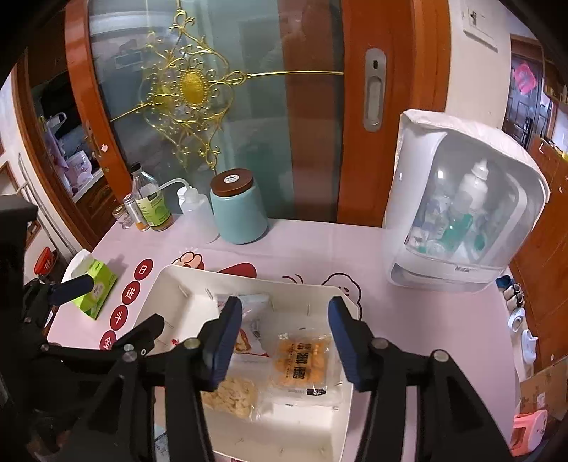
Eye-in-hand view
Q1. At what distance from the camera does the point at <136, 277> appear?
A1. Around 42.7 centimetres

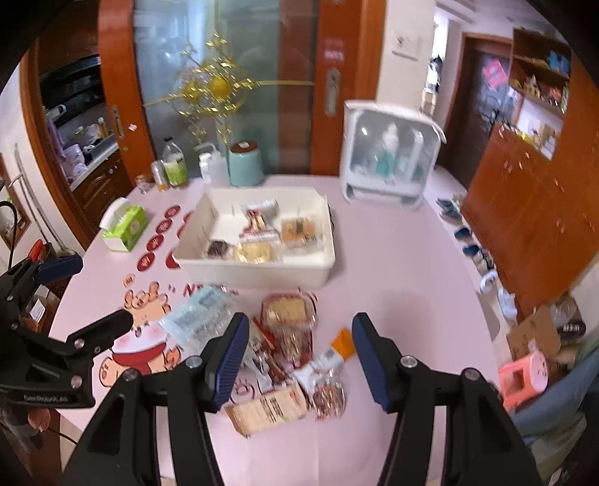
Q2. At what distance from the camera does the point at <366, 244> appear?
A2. Around 55.5 centimetres

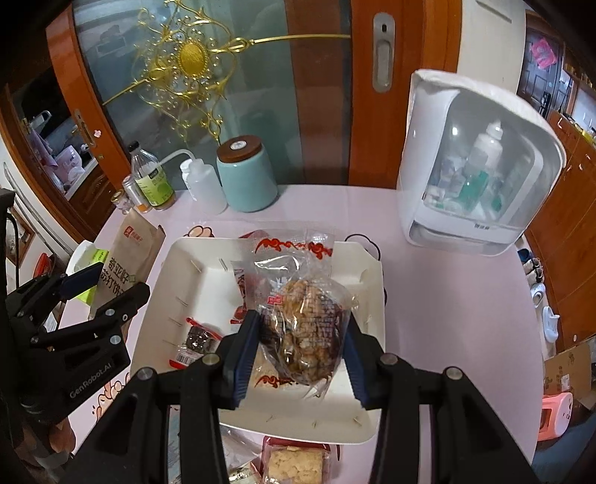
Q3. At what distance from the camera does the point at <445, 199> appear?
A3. Around 28.6 centimetres

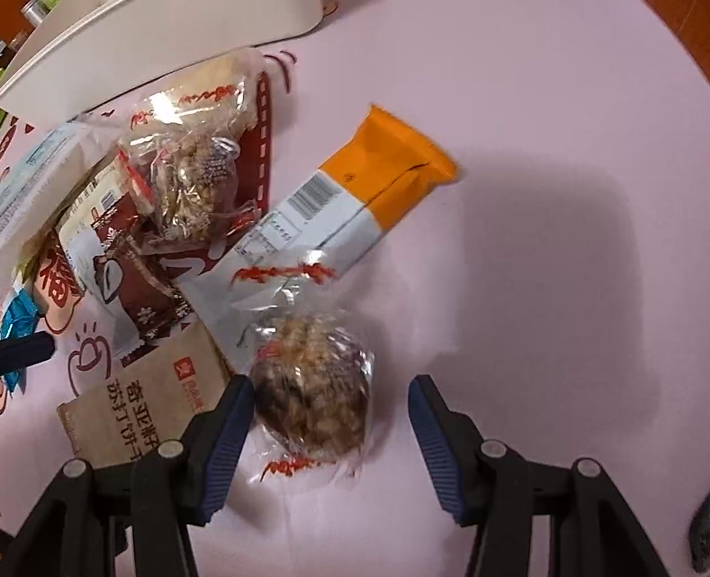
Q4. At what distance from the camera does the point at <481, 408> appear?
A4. Around 13.1 centimetres

